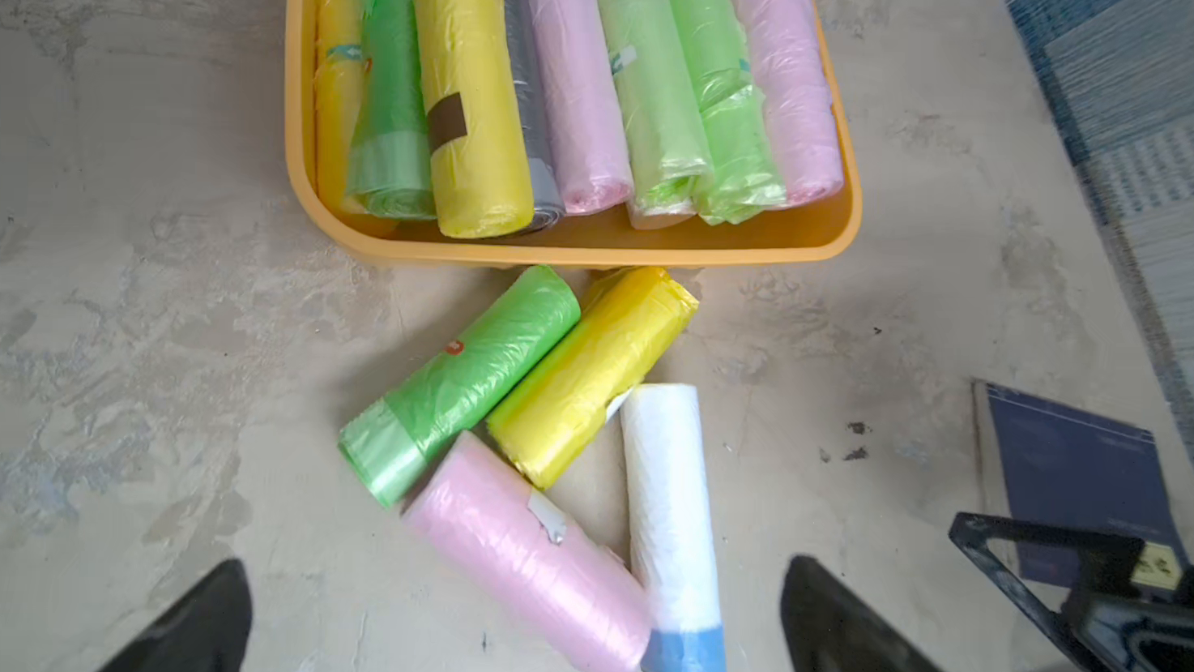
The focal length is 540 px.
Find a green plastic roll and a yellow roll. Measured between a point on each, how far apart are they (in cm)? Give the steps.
Green plastic roll: at (402, 432), depth ≈ 27.1 cm
Yellow roll: at (542, 425), depth ≈ 28.7 cm
Difference in the image plane ≈ 7.0 cm
Depth difference = 28.7 − 27.1 = 1.6 cm
Total distance = √(difference in the image plane² + depth difference²) = √(7.0² + 1.6²) = 7.2 cm
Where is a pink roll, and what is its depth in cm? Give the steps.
Pixel: (477, 513)
Edges: (434, 474), (643, 652)
Size in pixels = √((643 − 434)² + (652 − 474)²) = 275 px
Real size ≈ 12.9 cm
Depth = focal length × real size / size in pixels = 540 × 12.9 / 275 = 25.3 cm
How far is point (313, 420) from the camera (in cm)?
29.6
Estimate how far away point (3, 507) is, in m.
0.248
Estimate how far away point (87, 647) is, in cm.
24.4
